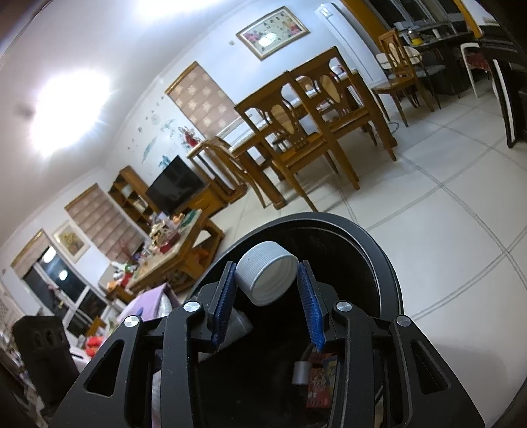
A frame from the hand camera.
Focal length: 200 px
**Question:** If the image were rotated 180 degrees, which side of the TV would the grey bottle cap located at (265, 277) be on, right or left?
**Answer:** left

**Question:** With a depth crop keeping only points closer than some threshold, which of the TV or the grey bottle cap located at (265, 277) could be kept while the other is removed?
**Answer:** the grey bottle cap

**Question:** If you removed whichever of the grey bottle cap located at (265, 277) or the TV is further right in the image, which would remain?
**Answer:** the TV

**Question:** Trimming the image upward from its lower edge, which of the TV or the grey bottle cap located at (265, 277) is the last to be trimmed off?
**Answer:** the TV

